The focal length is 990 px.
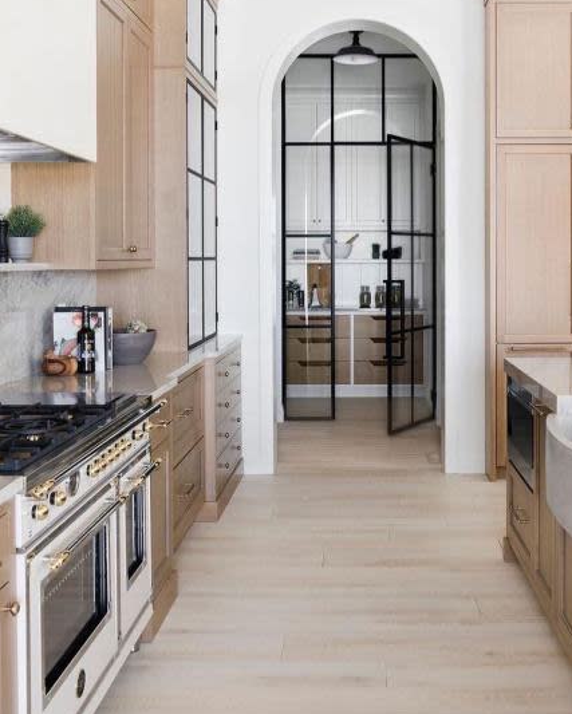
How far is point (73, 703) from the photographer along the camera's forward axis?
2343 millimetres

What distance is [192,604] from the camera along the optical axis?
12.1 feet

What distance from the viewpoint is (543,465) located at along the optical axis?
10.9ft

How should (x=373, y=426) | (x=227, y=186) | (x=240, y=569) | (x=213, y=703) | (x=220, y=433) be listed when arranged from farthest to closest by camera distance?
(x=373, y=426) → (x=227, y=186) → (x=220, y=433) → (x=240, y=569) → (x=213, y=703)

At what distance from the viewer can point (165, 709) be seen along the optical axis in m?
2.81

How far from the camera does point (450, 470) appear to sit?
19.3 ft

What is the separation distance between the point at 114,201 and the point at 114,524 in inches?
70.1

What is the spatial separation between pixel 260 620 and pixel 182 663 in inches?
17.5

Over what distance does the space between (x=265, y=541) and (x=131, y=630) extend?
1.63 m

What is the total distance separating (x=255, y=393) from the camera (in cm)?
593

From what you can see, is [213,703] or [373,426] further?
[373,426]

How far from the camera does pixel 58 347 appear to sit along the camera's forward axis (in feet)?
13.0

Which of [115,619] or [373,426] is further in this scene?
[373,426]

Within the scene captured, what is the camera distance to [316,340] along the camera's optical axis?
332 inches

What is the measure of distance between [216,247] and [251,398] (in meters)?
0.93

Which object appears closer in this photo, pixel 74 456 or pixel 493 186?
pixel 74 456

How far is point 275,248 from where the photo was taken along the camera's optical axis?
642 cm

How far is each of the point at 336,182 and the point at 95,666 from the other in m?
6.60

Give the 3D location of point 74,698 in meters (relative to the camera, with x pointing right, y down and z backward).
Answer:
(-0.50, 0.81, -2.35)

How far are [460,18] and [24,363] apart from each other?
11.4 ft

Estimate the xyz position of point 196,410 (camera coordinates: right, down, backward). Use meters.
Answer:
(-0.41, 0.25, -4.57)

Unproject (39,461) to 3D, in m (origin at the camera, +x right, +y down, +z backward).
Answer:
(-0.53, 0.23, -2.16)

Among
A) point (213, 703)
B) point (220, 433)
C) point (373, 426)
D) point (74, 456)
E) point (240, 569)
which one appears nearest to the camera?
point (74, 456)
